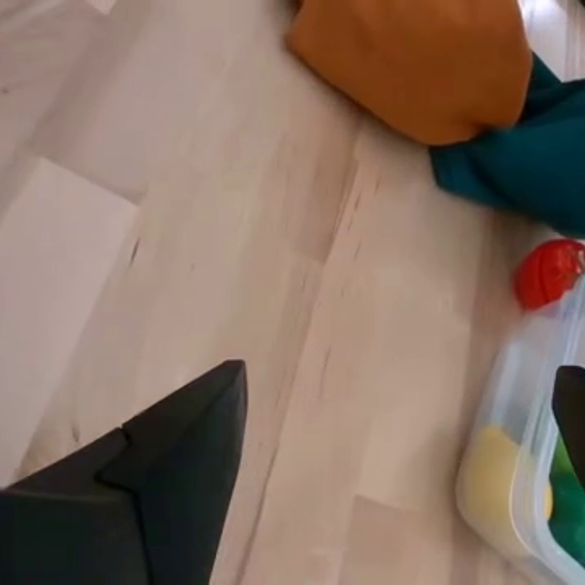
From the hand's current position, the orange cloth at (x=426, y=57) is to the right.
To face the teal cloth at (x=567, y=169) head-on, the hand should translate 13.3 cm right and 1.3 cm up.
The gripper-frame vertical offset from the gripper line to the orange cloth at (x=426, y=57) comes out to 7.8 cm up.
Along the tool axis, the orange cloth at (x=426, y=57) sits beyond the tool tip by 22.5 cm.
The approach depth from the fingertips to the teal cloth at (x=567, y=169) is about 26.3 cm.
